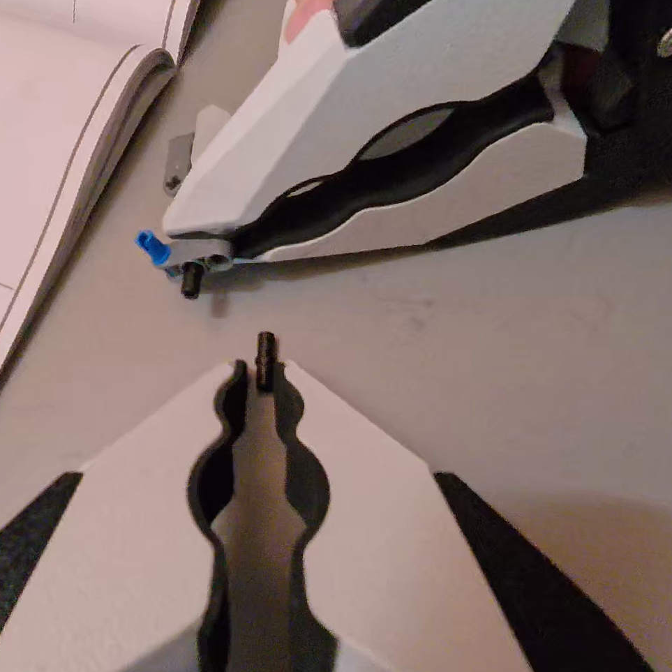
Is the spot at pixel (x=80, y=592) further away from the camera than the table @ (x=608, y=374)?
no

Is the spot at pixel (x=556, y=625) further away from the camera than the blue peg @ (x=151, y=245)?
no

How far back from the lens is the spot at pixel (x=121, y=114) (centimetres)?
17.4 centimetres

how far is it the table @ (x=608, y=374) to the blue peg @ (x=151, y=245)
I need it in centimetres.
12.2 centimetres

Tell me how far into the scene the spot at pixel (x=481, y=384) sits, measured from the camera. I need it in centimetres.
15.4 centimetres

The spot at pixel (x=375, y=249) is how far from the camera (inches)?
6.7 inches

